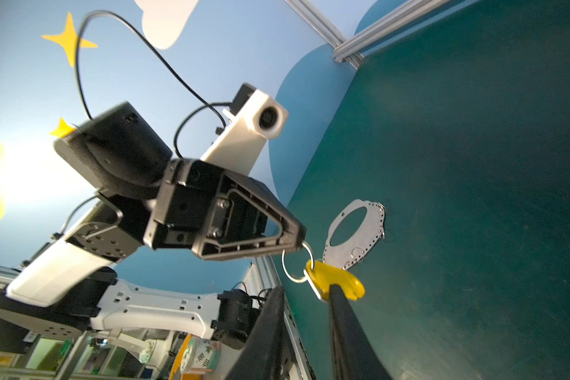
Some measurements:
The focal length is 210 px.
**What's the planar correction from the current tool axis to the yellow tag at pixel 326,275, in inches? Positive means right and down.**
(+0.6, +0.8)

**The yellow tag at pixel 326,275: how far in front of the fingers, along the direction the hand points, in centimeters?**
2.7

